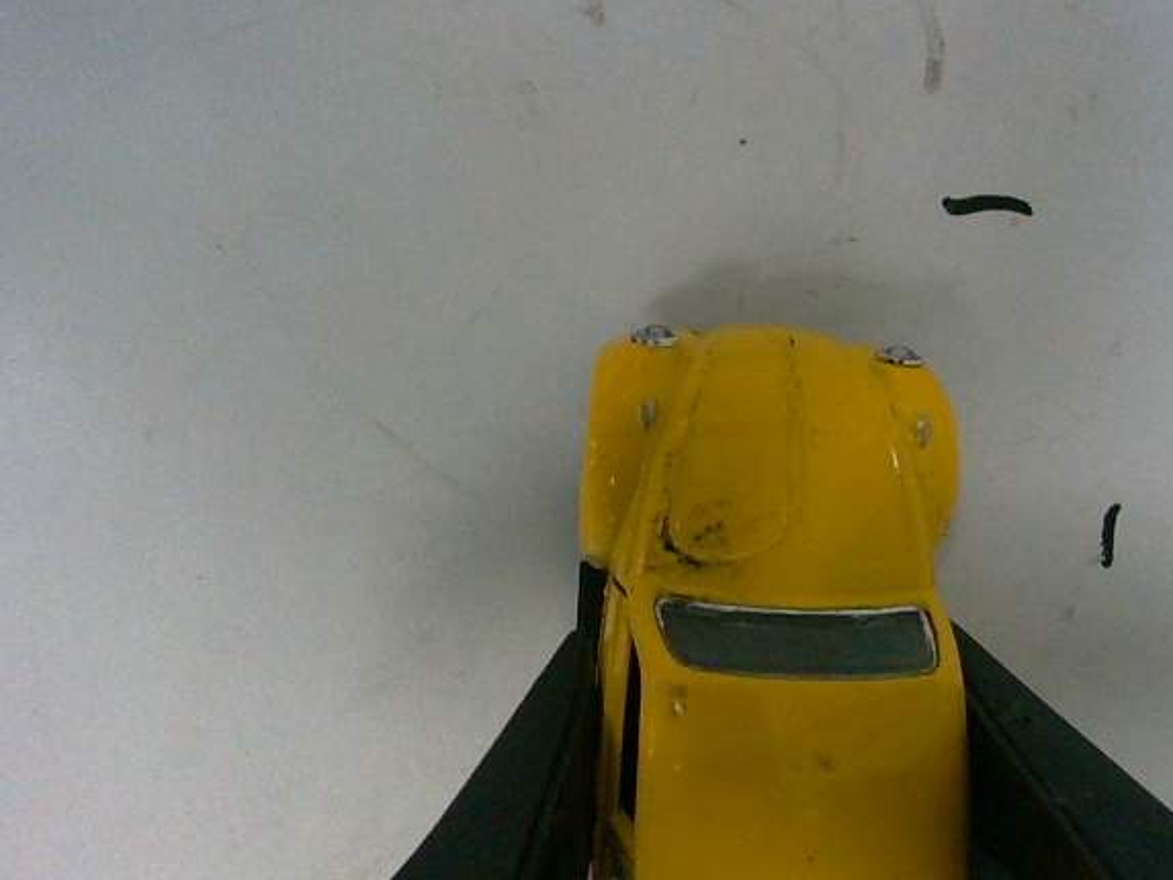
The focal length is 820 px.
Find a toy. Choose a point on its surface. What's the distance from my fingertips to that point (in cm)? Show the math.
Where the fingertips would meet: pixel (719, 647), depth ≈ 10.0 cm
Toy: pixel (789, 639), depth ≈ 8.1 cm
Ahead = object depth - fingertip depth = 8.1 - 10.0 = -1.9 cm
Right of the fingertips ≈ 0.5 cm
Down from the fingertips ≈ -0.5 cm
Straight-line distance = √(ahead² + right² + down²) = √((-1.9)² + 0.5² + (-0.5)²) = 2.0 cm
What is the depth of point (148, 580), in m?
0.106
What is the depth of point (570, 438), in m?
0.110
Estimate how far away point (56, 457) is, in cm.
10.5
